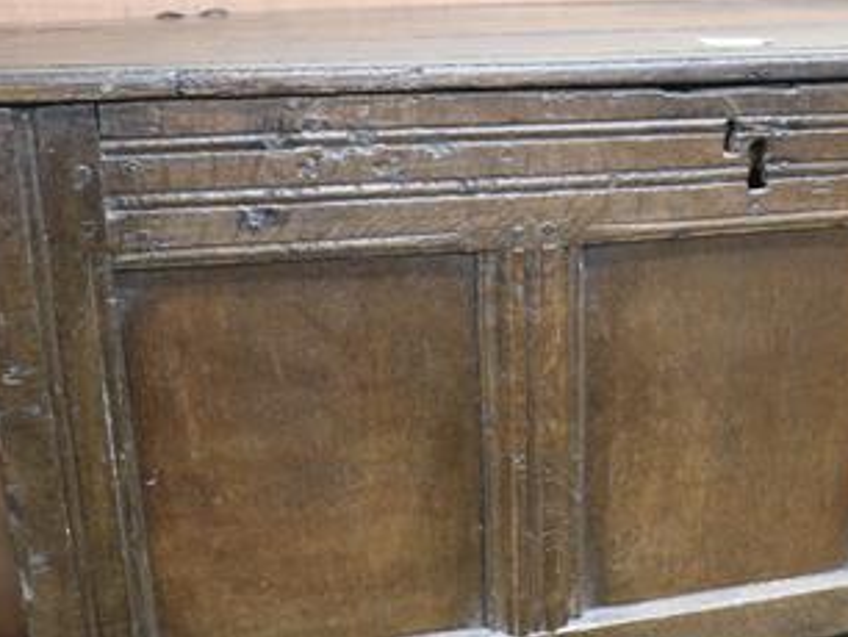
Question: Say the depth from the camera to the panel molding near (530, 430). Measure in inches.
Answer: Somewhere near 68.3 in.

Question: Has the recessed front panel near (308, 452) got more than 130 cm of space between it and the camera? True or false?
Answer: True.

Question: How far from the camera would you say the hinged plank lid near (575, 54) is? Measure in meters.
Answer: It's roughly 1.683 m from the lens.

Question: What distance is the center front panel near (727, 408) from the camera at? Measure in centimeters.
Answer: 179.6 cm from the camera.

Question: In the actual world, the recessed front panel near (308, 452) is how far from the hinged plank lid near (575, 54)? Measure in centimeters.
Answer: approx 36.0 cm

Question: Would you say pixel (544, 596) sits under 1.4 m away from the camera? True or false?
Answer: False.

